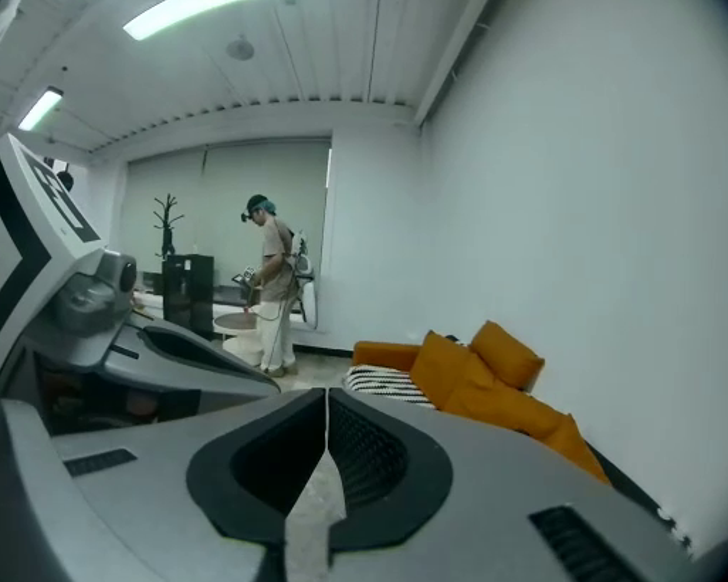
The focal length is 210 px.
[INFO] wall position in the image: (x=368, y=230)
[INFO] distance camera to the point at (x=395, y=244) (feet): 7.9
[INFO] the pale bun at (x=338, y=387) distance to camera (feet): Not in frame.
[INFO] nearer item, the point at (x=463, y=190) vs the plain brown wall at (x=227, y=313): Not in this picture.
